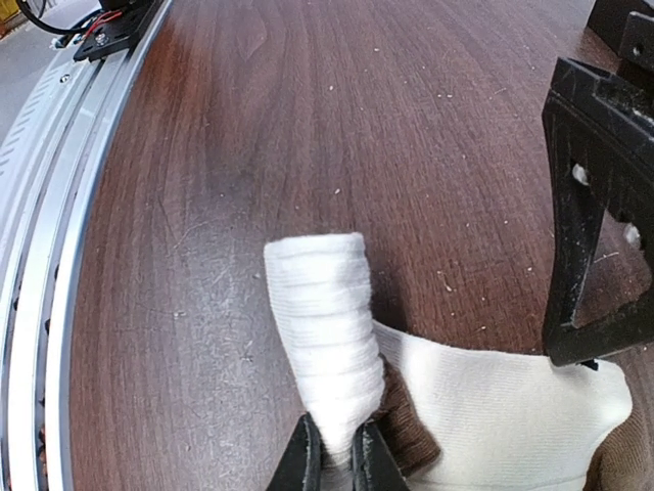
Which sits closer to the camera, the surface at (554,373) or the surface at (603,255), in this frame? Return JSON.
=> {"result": "surface at (554,373)"}
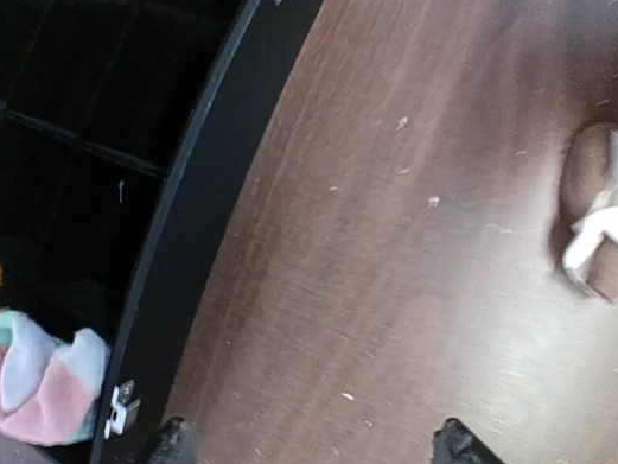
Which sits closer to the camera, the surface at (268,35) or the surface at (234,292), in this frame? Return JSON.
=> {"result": "surface at (268,35)"}
